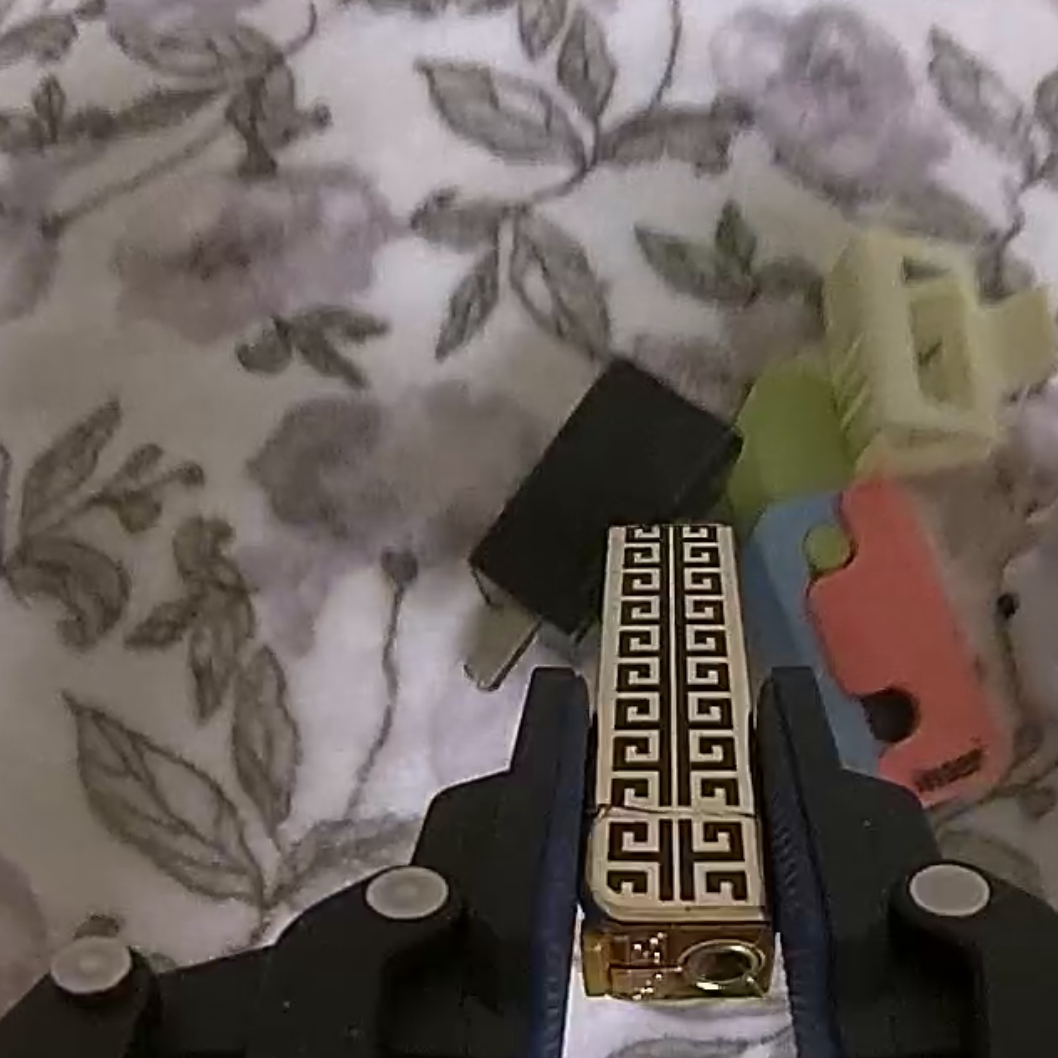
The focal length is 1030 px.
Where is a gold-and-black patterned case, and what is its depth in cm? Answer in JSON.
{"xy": [678, 867], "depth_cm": 9.2}
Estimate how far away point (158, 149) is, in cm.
25.3
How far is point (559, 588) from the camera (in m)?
0.182
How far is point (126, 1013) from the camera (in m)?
0.059
